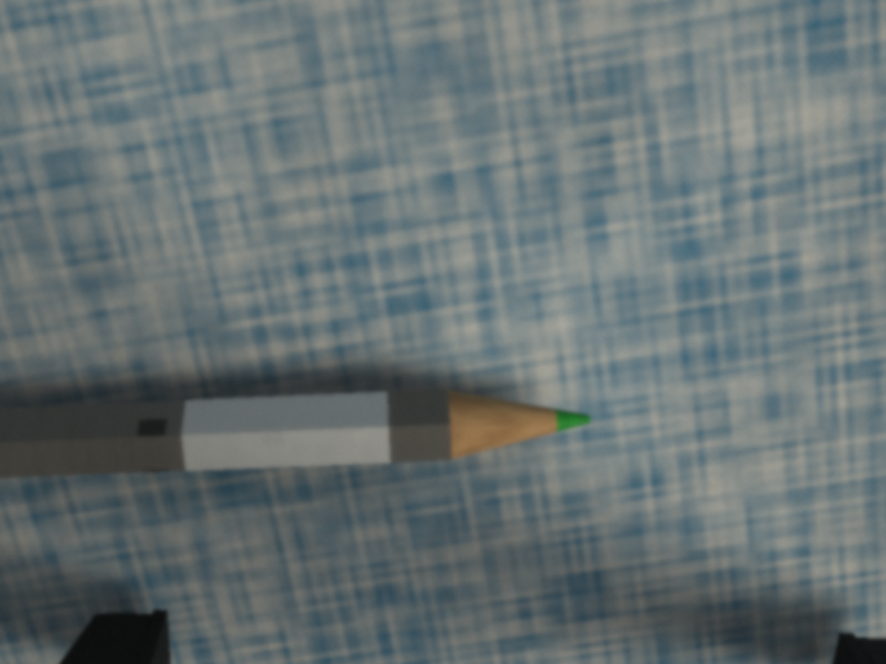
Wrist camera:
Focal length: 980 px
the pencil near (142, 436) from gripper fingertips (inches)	2.2
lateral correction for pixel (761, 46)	right
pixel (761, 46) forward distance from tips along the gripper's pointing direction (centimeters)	0.5
